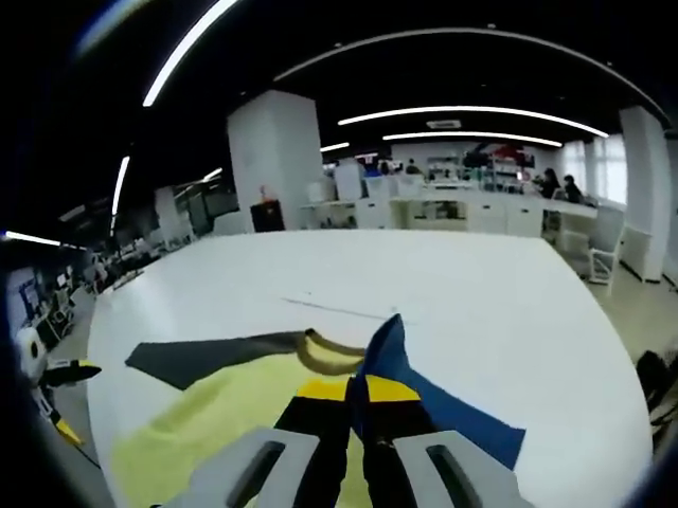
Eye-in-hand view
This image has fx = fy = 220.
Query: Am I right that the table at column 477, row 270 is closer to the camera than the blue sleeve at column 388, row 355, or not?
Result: No.
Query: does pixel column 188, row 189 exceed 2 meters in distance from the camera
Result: Yes.
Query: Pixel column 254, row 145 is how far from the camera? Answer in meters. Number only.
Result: 2.466
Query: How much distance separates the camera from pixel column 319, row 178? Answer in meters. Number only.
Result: 3.207
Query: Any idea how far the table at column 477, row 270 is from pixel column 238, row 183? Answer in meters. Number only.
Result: 3.273
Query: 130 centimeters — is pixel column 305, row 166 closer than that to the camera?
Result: No.
